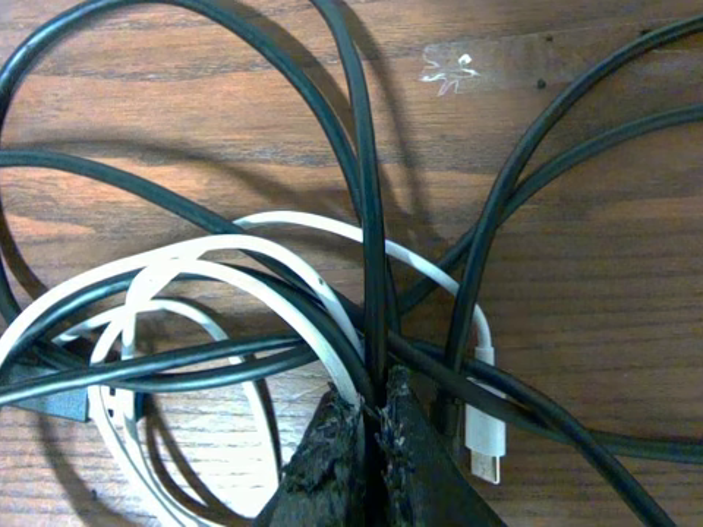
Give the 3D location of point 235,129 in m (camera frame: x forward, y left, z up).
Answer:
(0.136, 0.033, 0.038)

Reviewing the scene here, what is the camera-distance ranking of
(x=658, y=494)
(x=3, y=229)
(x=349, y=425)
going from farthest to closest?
1. (x=3, y=229)
2. (x=658, y=494)
3. (x=349, y=425)

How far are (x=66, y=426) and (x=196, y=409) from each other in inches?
1.50

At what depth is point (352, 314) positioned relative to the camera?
0.360ft

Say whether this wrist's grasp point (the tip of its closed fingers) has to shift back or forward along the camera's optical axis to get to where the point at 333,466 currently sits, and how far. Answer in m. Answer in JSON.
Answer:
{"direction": "back", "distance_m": 0.026}

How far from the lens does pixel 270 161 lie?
0.438 ft

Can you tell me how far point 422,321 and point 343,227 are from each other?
0.104ft

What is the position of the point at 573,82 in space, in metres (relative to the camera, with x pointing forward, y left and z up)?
(0.124, -0.058, 0.048)

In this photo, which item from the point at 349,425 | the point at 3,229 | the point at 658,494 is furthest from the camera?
the point at 3,229

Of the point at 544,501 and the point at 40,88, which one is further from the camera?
the point at 40,88

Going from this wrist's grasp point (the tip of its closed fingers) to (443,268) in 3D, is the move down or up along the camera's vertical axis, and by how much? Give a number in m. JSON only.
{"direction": "up", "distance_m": 0.033}

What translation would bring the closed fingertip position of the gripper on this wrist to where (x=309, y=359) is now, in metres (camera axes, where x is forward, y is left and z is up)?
(0.021, 0.011, 0.011)

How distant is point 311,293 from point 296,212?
0.087 ft

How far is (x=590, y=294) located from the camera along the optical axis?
0.119 meters

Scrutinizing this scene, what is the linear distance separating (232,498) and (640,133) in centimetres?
14.2

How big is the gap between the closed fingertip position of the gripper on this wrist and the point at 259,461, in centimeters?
4.2

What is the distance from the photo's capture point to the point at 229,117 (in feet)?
0.448

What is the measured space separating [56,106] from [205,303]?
78 millimetres

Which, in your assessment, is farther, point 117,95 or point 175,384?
point 117,95

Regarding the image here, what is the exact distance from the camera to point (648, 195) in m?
0.120

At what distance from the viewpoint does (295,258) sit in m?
0.109

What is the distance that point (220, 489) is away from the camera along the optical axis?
0.124 meters

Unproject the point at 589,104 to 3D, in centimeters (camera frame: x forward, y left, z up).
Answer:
(12.5, -6.3, 4.2)

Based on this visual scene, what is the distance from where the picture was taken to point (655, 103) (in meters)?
0.123

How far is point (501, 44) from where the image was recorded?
130 millimetres

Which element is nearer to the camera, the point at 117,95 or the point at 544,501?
the point at 544,501

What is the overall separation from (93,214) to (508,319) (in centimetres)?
12.0
